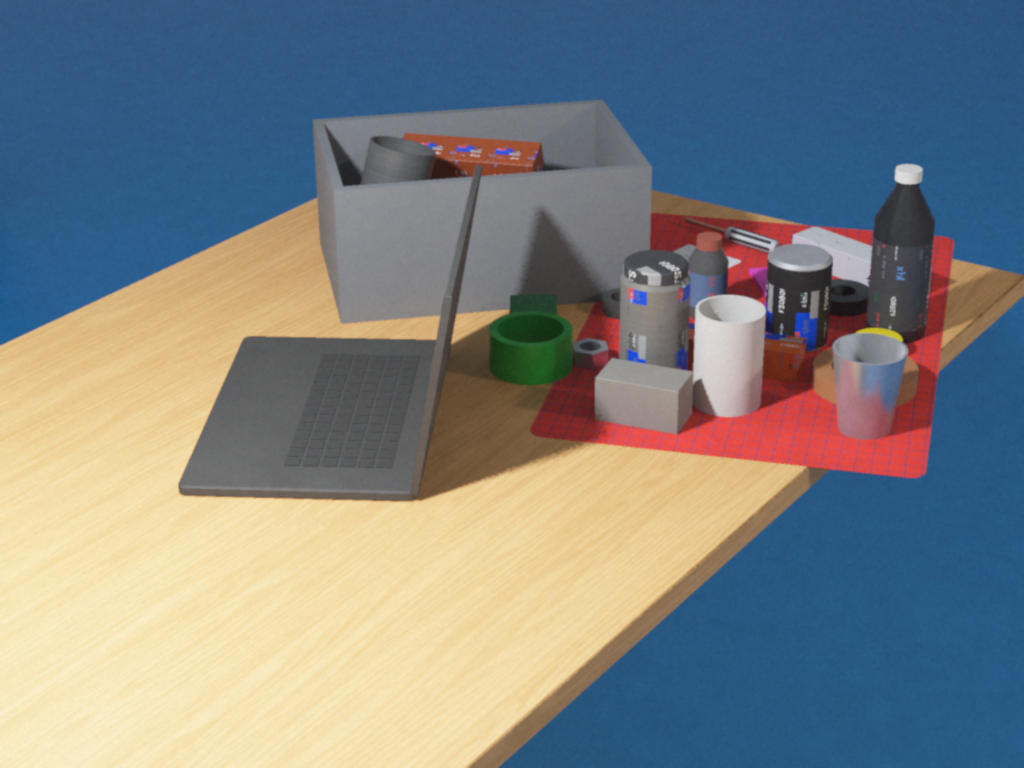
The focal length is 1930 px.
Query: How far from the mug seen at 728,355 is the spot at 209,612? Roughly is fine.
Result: I'd say 0.6 m.
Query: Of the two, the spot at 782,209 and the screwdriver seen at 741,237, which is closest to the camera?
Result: Should be the screwdriver seen at 741,237.
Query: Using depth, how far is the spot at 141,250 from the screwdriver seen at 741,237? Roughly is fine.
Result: Around 2.5 m.
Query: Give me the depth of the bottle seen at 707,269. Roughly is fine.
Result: Approximately 2.3 m.
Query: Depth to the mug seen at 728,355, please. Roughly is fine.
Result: Depth: 2.1 m.
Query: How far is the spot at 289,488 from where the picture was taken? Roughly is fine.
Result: I'd estimate 1.9 m.
